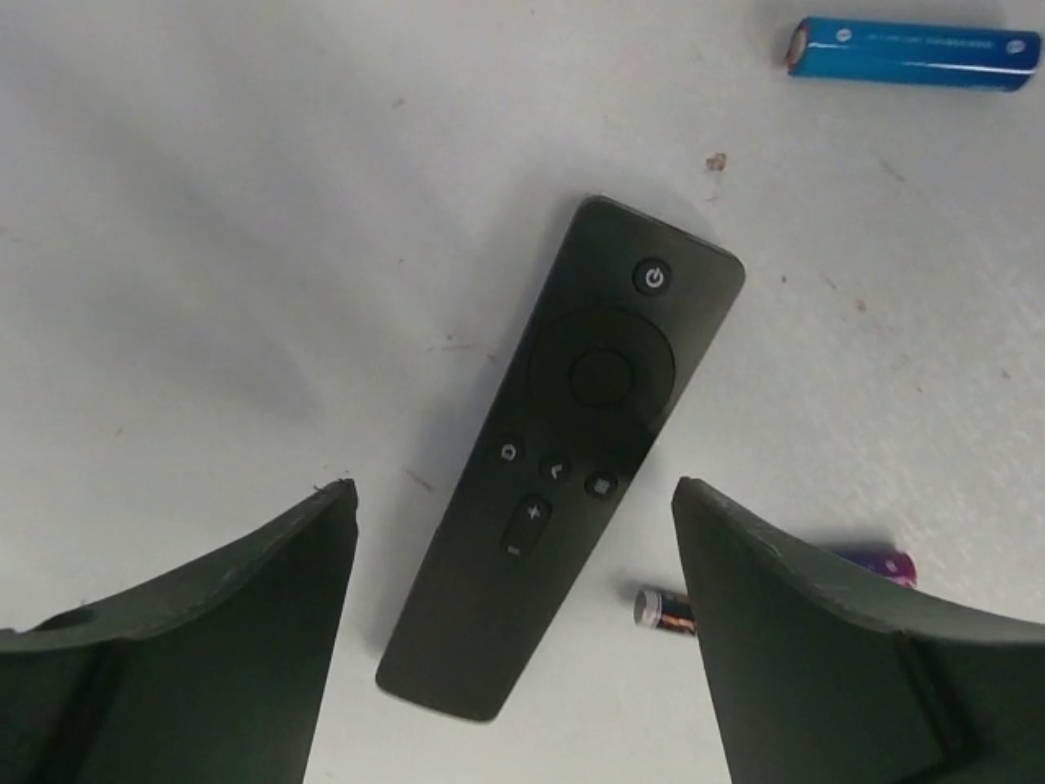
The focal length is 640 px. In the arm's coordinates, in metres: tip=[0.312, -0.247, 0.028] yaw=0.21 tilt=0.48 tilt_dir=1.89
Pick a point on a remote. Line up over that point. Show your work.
Remote: pixel (637, 298)
Where the gripper would land: (520, 472)
Error right in the image ≈ 0.025 m
Error up in the image ≈ 0.042 m
Image right, in the arm's axes = (cos(yaw), sin(yaw)) = (cos(0.21), sin(0.21)) = (0.978, 0.208)
Image up, in the arm's axes = (-sin(yaw), cos(yaw)) = (-0.208, 0.978)
Move = error right * image right + error up * image up = 0.025 * (0.978, 0.208) + 0.042 * (-0.208, 0.978) = (0.016, 0.046) m
Target = tip + move = (0.312, -0.247) + (0.016, 0.046) = (0.328, -0.201) m
Distance to move = sqrt(0.016^2 + 0.046^2) = 0.049 m
Lined up before moving (within 0.02 m)? 0.049 >= 0.02, so no
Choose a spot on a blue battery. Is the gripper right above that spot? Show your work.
Blue battery: pixel (973, 57)
Where the gripper would land: (520, 472)
Error right in the image ≈ 0.084 m
Error up in the image ≈ 0.085 m
Image right, in the arm's axes = (cos(yaw), sin(yaw)) = (cos(0.21), sin(0.21)) = (0.978, 0.208)
Image up, in the arm's axes = (-sin(yaw), cos(yaw)) = (-0.208, 0.978)
Move = error right * image right + error up * image up = 0.084 * (0.978, 0.208) + 0.085 * (-0.208, 0.978) = (0.064, 0.101) m
Target = tip + move = (0.312, -0.247) + (0.064, 0.101) = (0.376, -0.146) m
Distance to move = sqrt(0.064^2 + 0.101^2) = 0.120 m
Lined up (within 0.02 m)? 0.120 >= 0.02, so no
